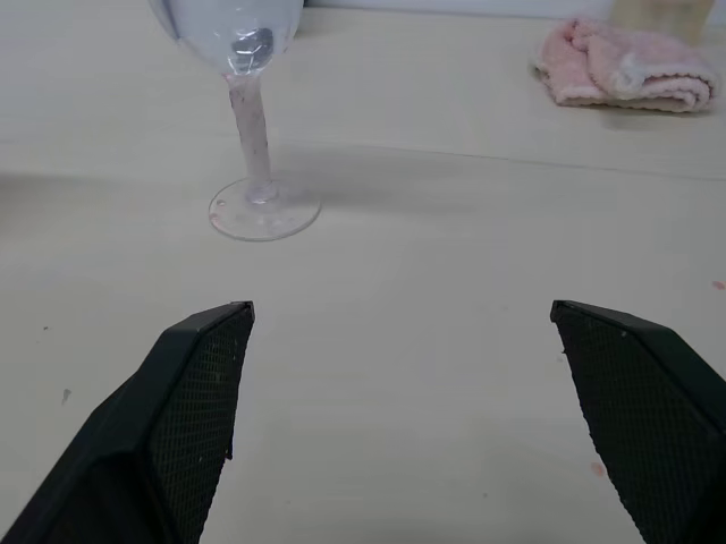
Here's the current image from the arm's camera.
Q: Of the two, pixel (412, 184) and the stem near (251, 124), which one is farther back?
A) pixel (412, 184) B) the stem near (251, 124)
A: A) pixel (412, 184)
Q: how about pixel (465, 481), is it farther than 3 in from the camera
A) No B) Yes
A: B) Yes
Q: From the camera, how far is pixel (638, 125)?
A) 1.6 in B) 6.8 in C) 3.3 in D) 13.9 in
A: D) 13.9 in
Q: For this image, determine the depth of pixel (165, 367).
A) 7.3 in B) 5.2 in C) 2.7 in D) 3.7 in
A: C) 2.7 in
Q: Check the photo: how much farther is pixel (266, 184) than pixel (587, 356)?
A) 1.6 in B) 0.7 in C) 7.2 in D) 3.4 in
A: C) 7.2 in
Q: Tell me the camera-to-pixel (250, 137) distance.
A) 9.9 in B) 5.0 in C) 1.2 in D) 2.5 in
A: A) 9.9 in
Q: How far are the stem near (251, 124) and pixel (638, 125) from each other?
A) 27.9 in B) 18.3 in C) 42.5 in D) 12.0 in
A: D) 12.0 in
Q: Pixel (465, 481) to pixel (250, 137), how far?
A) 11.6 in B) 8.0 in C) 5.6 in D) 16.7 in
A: B) 8.0 in
